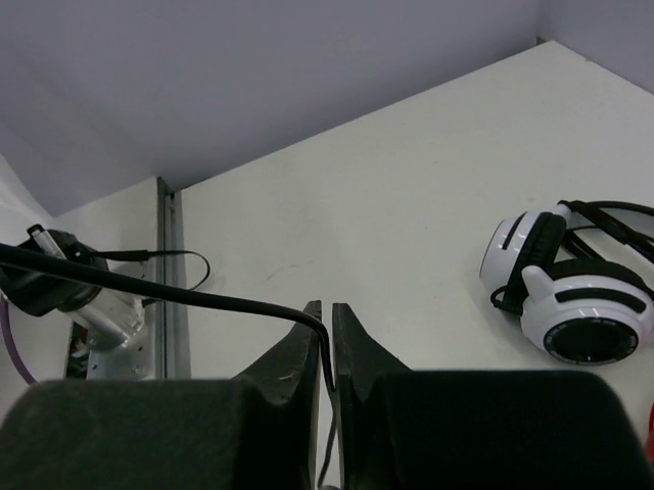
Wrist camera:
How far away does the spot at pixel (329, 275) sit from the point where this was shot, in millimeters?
492
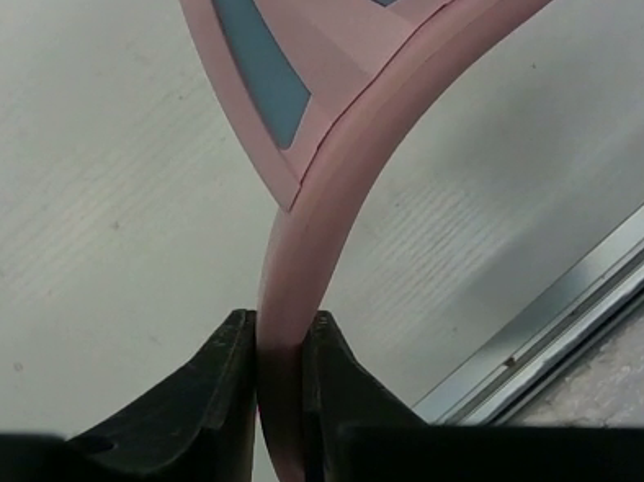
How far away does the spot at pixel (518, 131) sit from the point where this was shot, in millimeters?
298
